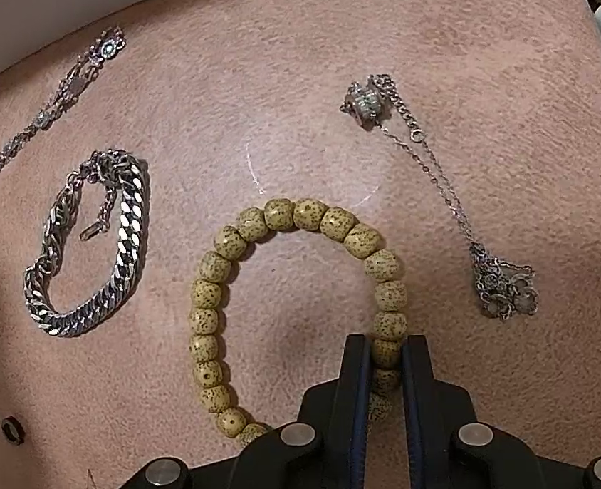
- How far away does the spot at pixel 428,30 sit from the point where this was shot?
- Around 12.6 centimetres.
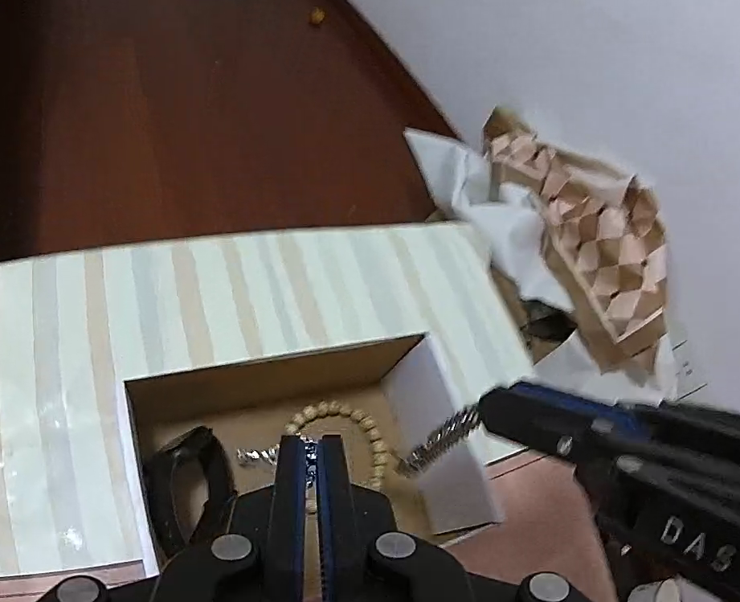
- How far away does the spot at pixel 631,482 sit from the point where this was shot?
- Around 10.5 centimetres.
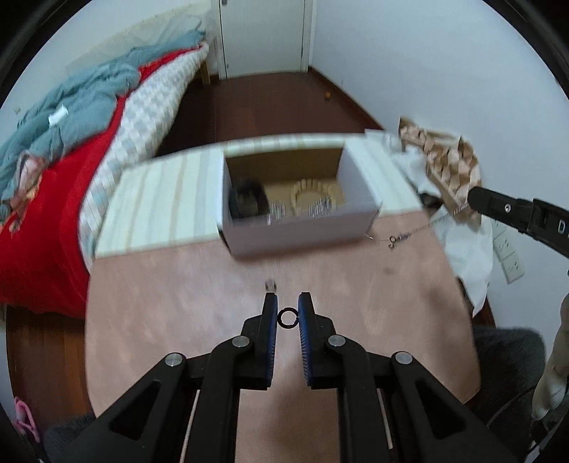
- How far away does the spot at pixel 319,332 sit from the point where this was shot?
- Around 8.0 centimetres.
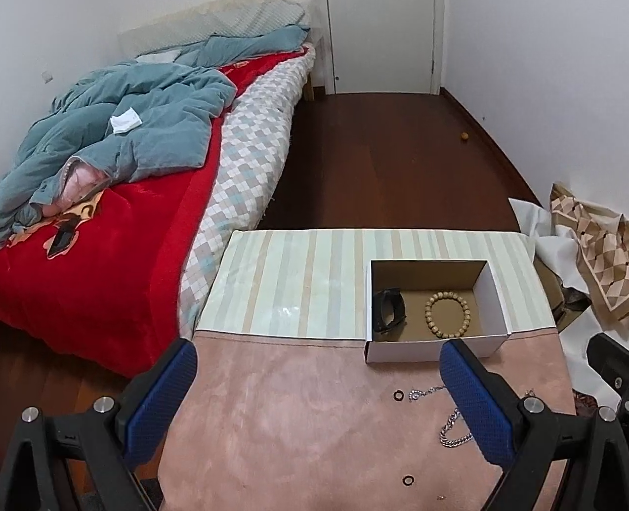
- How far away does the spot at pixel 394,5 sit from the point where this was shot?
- Around 157.4 centimetres.
